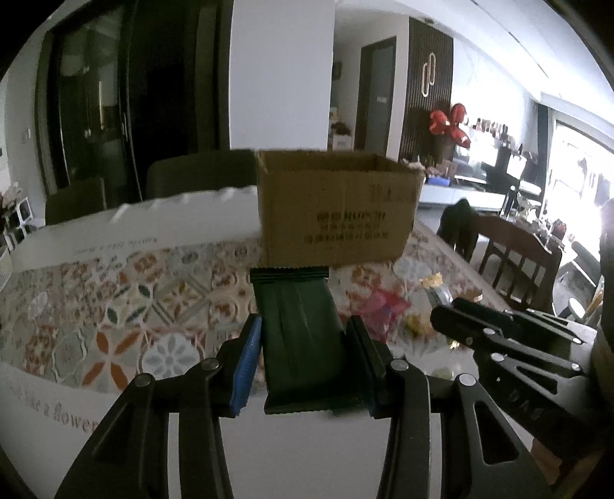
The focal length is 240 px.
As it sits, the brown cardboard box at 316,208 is 151 mm tall.
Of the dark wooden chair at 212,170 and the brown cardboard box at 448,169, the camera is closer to the dark wooden chair.
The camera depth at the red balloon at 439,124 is 1948 mm.
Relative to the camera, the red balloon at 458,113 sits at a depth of 1904 mm.
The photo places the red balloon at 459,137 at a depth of 1863 mm.
